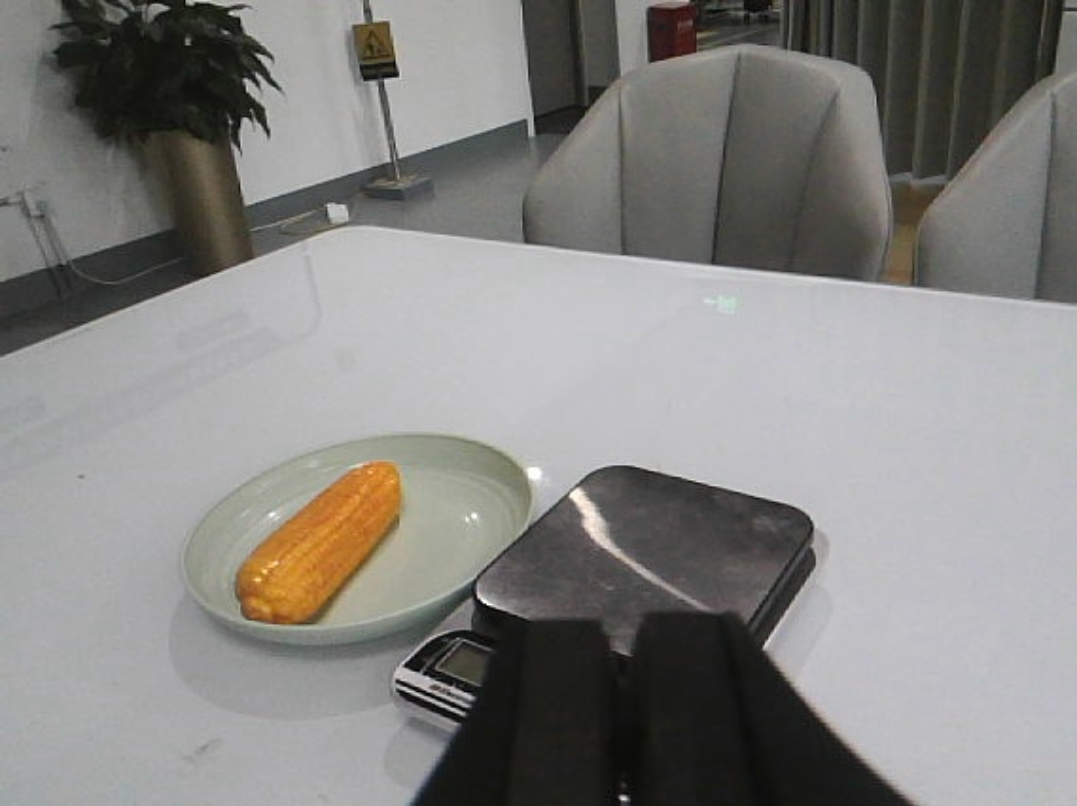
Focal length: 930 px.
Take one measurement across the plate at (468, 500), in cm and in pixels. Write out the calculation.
True size ≈ 19.2 cm
Edge pixels: (190, 591), (530, 489)
Apparent size = √((530 − 190)² + (591 − 489)²) = 355 px
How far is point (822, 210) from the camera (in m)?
1.131
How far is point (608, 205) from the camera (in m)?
1.279
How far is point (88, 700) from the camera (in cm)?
46.2
